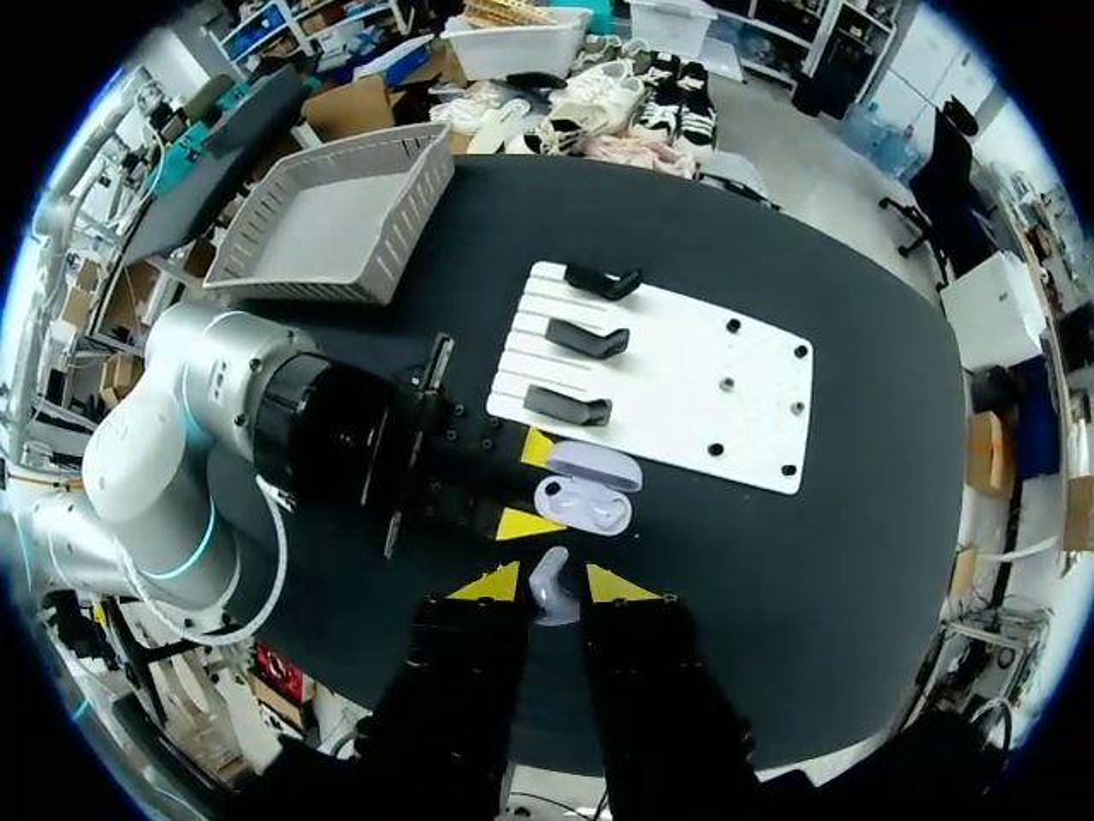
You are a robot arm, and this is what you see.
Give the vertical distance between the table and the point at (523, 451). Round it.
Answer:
0.12 m
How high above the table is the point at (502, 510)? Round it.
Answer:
0.12 m
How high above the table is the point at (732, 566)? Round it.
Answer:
0.00 m
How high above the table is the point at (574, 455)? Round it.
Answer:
0.14 m
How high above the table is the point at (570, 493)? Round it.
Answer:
0.13 m
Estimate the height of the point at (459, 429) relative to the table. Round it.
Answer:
0.12 m
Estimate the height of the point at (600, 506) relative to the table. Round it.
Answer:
0.13 m
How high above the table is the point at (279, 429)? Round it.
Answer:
0.20 m
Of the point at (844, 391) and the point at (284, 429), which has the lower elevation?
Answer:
the point at (844, 391)
